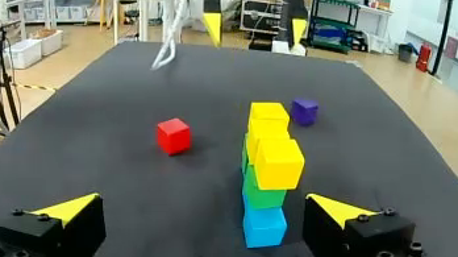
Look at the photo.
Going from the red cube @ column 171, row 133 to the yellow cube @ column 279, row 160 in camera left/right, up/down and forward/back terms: 97 millimetres right, 5 millimetres down and 125 millimetres back.
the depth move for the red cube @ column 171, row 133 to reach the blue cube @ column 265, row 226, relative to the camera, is closer
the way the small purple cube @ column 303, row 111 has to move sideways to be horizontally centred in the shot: left.
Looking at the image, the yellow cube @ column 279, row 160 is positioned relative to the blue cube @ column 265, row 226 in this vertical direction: up.
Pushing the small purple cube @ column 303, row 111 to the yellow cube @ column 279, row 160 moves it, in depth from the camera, closer
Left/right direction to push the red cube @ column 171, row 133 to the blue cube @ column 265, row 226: right.
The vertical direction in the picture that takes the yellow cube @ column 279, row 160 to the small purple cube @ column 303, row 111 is up.
